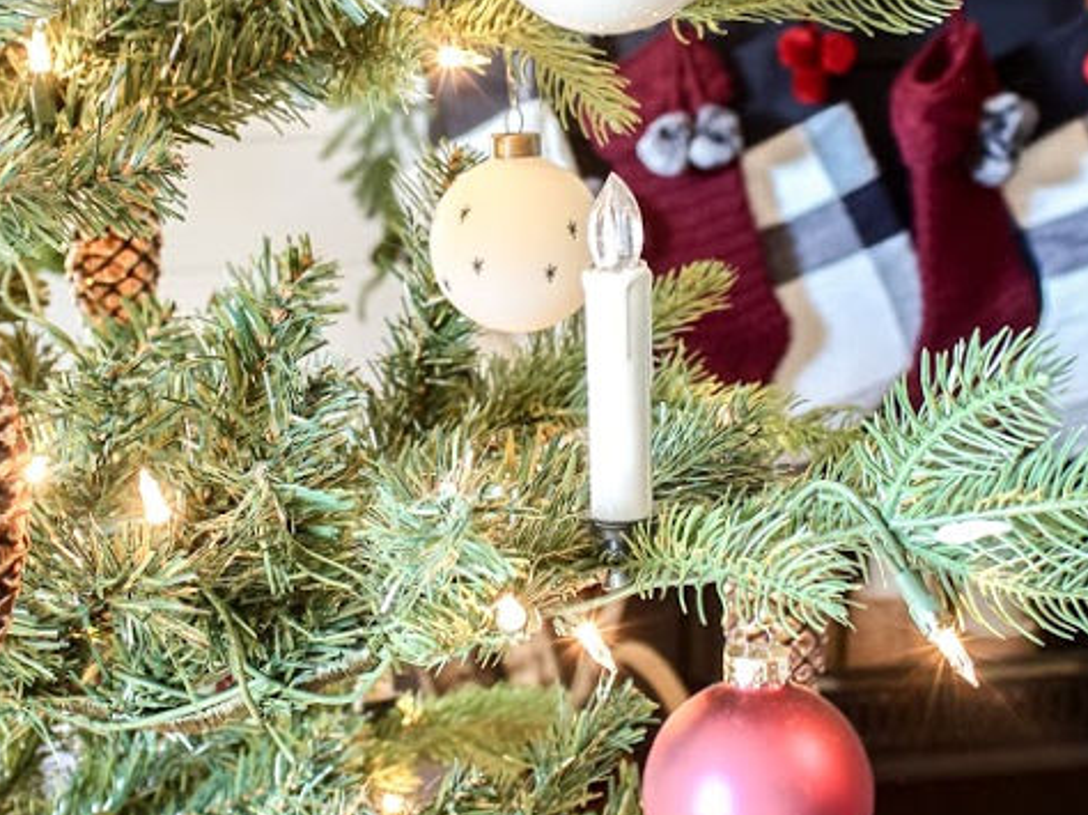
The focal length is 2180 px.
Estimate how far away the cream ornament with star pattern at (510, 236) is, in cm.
83.8
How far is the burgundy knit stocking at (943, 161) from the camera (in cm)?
223.2
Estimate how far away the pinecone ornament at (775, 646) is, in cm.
76.7
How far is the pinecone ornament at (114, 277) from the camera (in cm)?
95.1
